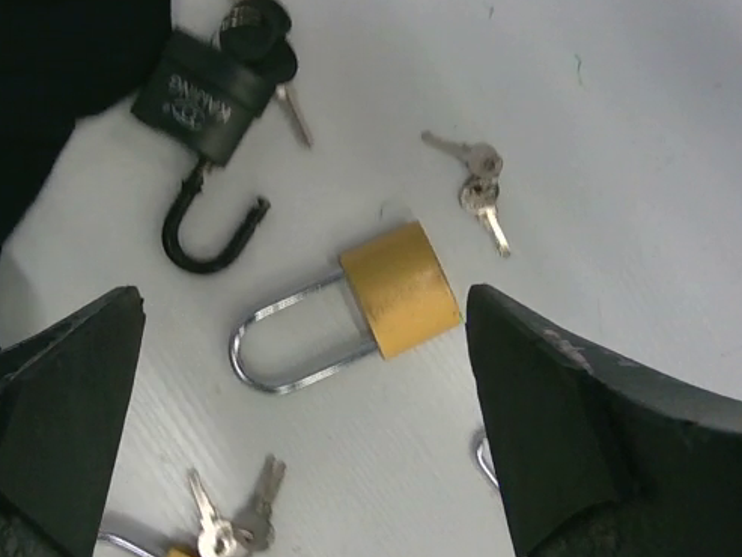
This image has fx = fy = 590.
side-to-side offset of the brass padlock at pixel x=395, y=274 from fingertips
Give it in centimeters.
right 4.4 centimeters
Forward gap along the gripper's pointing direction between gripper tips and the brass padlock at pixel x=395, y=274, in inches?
3.3 inches
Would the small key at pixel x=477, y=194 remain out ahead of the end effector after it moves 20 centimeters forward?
no
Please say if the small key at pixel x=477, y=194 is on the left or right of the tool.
right
